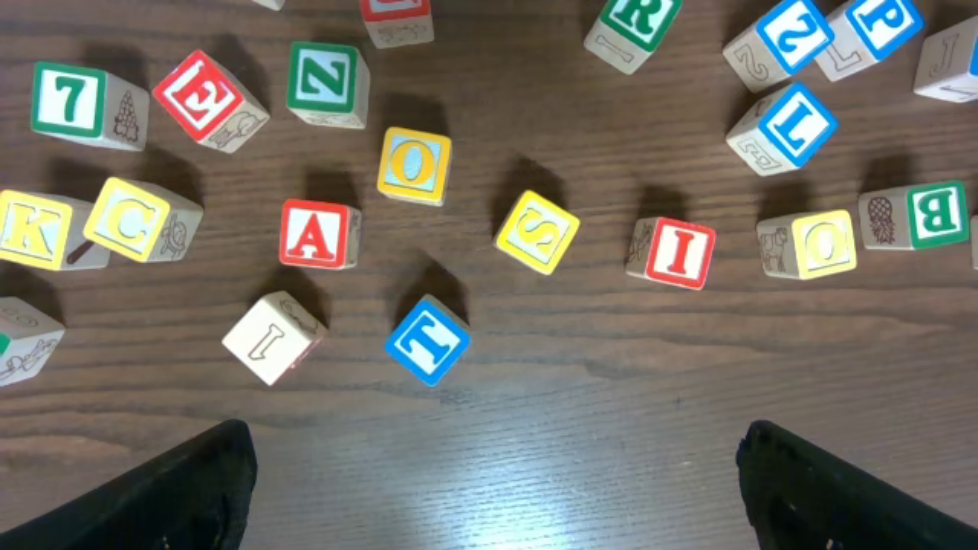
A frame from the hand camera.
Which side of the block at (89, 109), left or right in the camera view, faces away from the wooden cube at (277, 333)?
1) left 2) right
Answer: 1)
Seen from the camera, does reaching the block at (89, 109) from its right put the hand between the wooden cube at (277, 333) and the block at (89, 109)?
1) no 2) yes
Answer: 2)
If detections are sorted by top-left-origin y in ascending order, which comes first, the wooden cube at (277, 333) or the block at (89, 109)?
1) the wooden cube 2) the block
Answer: 2)
